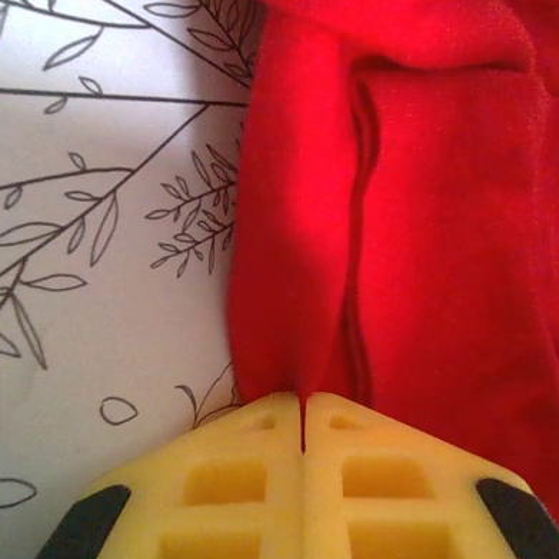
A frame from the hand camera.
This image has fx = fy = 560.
The approach-axis offset between the TCP and the red cloth @ 443,152 is 1.2 inches.
Before approaching the red cloth @ 443,152, the arm must first move 1.1 inches right and 1.5 inches up.
